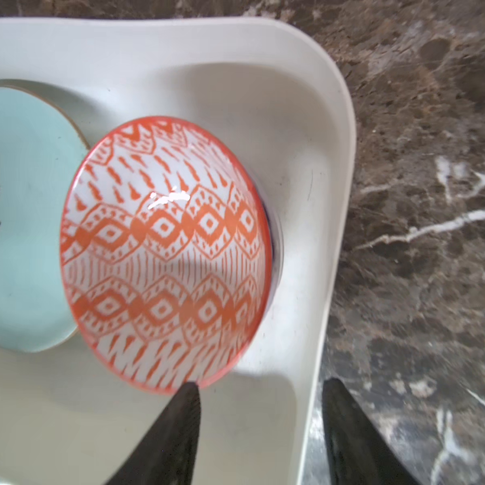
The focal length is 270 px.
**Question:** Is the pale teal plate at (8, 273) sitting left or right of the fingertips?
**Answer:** Left.

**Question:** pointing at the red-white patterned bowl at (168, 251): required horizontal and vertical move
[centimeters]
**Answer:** 5.6 cm left and 0.6 cm up.

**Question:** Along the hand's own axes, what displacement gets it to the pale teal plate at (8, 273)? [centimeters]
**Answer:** 22.2 cm left, 4.5 cm down and 14.3 cm forward.

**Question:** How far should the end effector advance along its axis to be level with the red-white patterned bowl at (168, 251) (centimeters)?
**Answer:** 8.6 cm.

